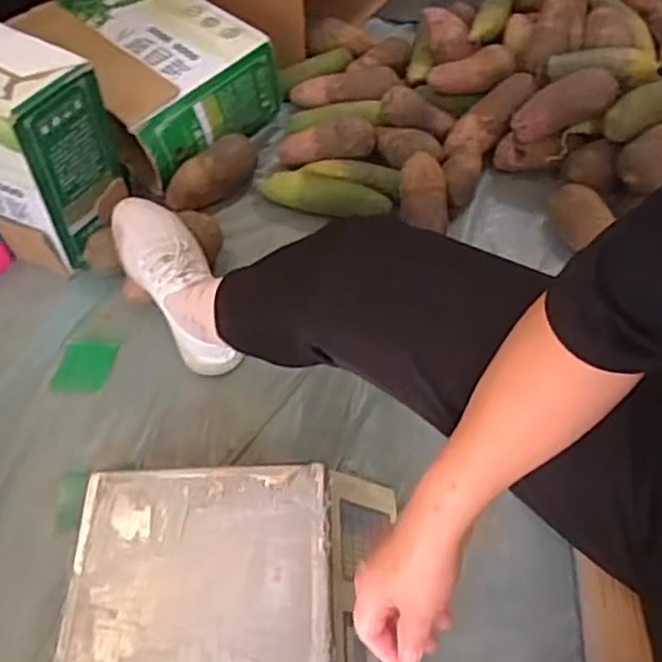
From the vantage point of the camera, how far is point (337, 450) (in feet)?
2.71

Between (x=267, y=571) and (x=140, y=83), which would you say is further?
(x=140, y=83)

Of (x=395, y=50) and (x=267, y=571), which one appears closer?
(x=267, y=571)

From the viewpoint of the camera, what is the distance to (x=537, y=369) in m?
0.43

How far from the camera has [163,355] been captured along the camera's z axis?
2.916 ft

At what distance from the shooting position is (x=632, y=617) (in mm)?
500

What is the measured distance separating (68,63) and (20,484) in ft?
1.63

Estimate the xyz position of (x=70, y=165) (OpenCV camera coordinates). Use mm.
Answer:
(-323, -207, 868)

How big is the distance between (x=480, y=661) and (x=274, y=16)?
1.02m

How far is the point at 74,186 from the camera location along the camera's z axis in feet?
2.92

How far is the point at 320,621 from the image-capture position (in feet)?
2.04

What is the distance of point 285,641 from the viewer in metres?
0.61

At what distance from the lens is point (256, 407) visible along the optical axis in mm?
854

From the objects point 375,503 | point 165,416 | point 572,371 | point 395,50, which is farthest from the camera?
point 395,50

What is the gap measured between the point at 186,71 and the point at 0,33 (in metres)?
0.25

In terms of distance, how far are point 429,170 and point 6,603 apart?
735 mm

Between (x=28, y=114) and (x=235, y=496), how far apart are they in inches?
18.90

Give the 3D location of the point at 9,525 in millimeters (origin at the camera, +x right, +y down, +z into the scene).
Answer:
(-346, 208, 786)

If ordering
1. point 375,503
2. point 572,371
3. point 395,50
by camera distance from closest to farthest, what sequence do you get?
1. point 572,371
2. point 375,503
3. point 395,50

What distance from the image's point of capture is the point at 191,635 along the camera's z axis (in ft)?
2.05

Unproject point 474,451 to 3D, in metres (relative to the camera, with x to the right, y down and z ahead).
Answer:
(0.091, 0.076, 0.448)

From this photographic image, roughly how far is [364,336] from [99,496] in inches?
12.82

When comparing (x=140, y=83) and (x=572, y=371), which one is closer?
(x=572, y=371)
